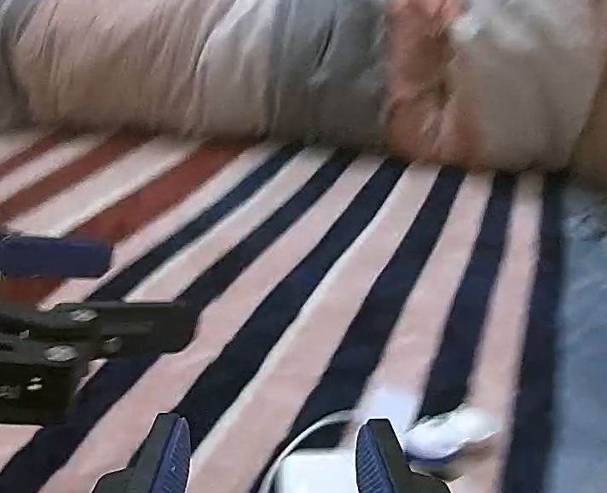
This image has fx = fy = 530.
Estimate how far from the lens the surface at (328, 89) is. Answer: Along the camera's viewing axis, the surface at (328, 89) is 62.1 centimeters out.
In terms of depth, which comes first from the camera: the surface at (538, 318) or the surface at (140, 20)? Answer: Looking at the surface at (538, 318) and the surface at (140, 20), what sits nearer the lens is the surface at (538, 318).
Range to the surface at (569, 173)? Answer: The surface at (569, 173) appears at a camera distance of 62.6 centimeters.
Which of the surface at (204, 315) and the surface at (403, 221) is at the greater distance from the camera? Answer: From the camera's viewpoint, the farther of the surface at (204, 315) and the surface at (403, 221) is the surface at (403, 221).
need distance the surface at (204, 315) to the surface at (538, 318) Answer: Measured point to point, the surface at (204, 315) and the surface at (538, 318) are 26.5 centimeters apart.
